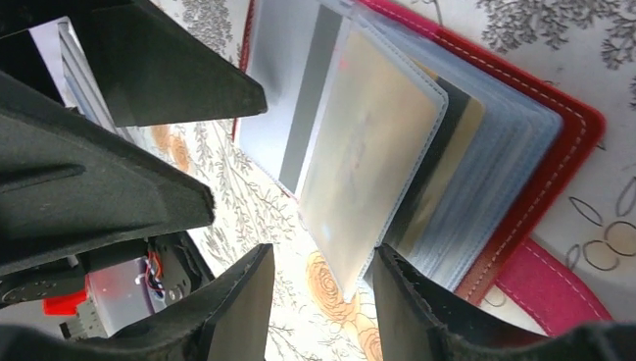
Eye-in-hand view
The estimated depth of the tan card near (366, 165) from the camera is 155 millimetres.
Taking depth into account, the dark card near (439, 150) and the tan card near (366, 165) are 33 millimetres apart.
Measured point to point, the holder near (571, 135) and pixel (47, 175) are 138 millimetres apart.
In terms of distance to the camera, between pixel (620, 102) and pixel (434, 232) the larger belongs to pixel (434, 232).
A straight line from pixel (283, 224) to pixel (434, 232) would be 112 millimetres long.
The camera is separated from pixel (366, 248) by 162 millimetres.
